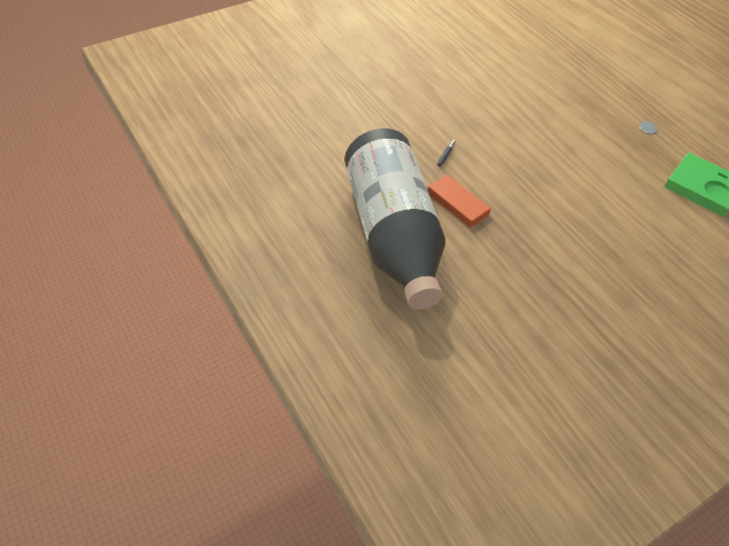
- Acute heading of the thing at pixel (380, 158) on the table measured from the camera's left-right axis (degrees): 78°
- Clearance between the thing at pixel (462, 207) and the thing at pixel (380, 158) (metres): 0.02 m
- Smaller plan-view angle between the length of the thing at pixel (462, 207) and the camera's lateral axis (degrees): 49°
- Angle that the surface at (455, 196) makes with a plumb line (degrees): 90°
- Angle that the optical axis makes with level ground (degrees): 53°
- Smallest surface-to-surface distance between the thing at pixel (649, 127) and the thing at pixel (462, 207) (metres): 0.23 m
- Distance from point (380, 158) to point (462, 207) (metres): 0.10 m
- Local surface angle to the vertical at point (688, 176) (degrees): 90°
